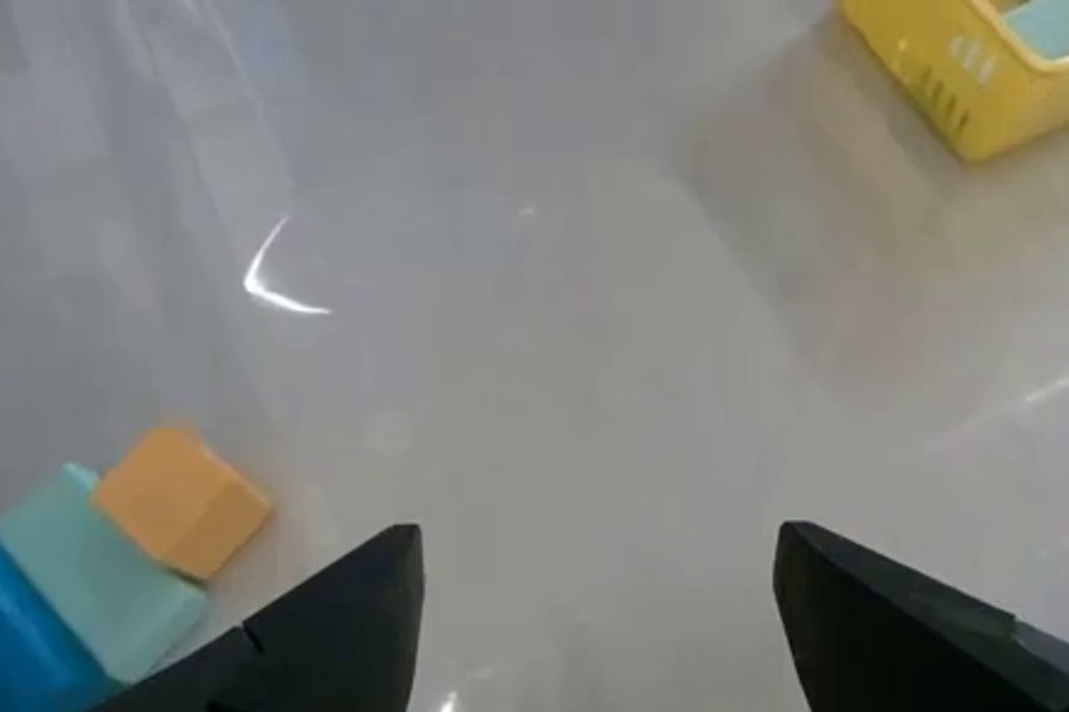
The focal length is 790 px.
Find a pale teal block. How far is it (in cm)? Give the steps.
Location: (125, 603)
Endpoints: (56, 611), (132, 542)
Apparent size = √((132 - 56)² + (611 - 542)²) = 103 px
Real size ≈ 2.6 cm
Depth = focal length × real size / apparent size = 790 × 2.6 / 103 = 19.9 cm
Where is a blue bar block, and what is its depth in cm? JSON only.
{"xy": [23, 676], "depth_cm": 19.8}
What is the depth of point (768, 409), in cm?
24.0
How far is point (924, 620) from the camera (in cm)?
7.6
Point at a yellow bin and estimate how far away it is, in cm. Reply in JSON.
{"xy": [994, 95], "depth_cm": 23.7}
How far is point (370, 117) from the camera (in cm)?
29.0
